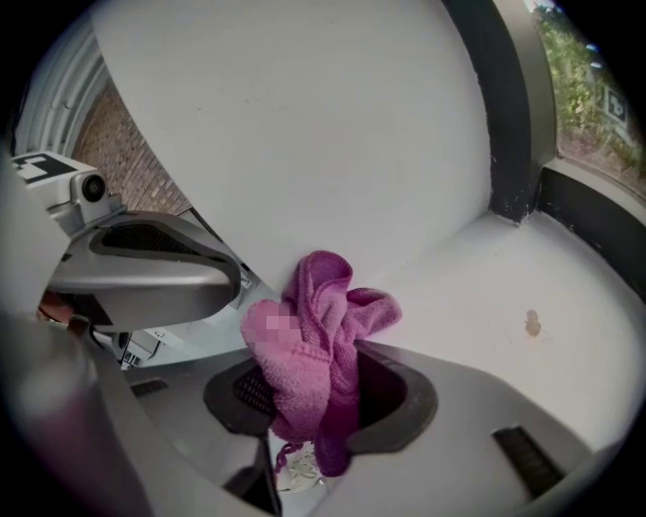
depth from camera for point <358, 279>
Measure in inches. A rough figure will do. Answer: 5
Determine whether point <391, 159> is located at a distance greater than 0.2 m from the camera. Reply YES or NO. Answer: NO
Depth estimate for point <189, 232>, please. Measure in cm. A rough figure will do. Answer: 7
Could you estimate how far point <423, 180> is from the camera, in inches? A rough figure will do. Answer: 4
